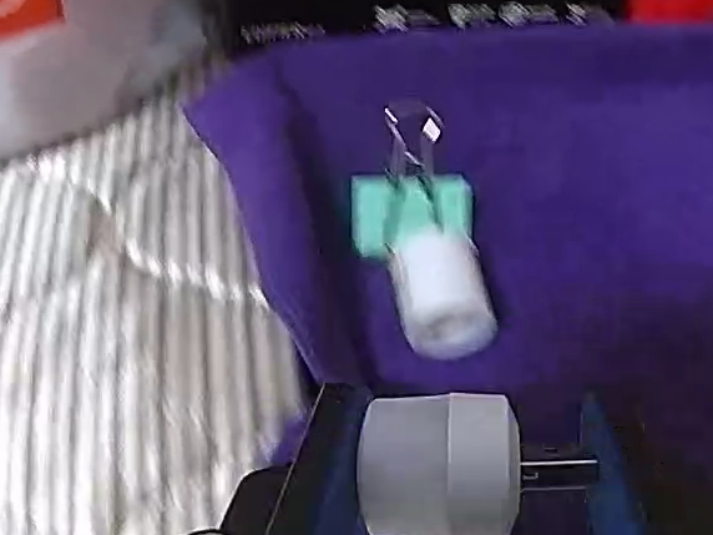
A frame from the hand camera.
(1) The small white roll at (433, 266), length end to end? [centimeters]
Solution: 4.4 cm
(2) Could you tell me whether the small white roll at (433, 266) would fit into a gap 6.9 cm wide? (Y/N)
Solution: Y
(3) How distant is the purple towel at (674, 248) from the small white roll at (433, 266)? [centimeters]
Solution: 10.7 cm
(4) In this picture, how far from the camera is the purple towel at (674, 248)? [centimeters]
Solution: 29.8 cm
